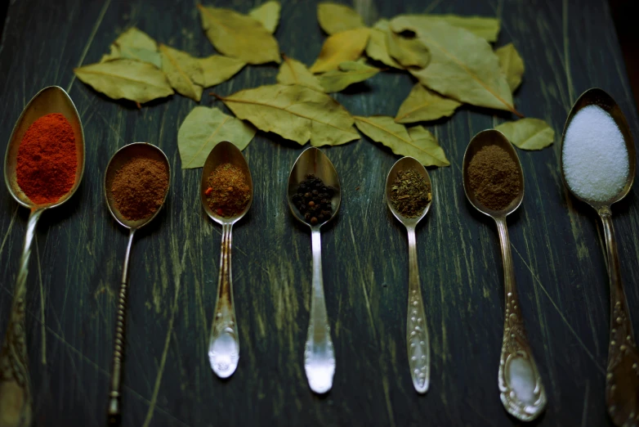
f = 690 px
### In this picture, how far from the camera is the brown spice powder located at x=140, y=187?
[A] 53cm [B] 31cm
B

### I'd like the distance from the camera to the dried bay leaf located at x=295, y=114.
[A] 34cm [B] 66cm
A

### How far does the surface at x=149, y=279 lie from the point of view of this shot?
[A] 30cm [B] 49cm
A

### What distance is there between the brown spice powder located at x=140, y=187 and the red paprika powder located at x=47, y=159?
[A] 8cm [B] 5cm
B

### Tell me the distance from the camera to the spoon located at x=515, y=335.
[A] 108cm [B] 56cm [C] 29cm [D] 15cm
C

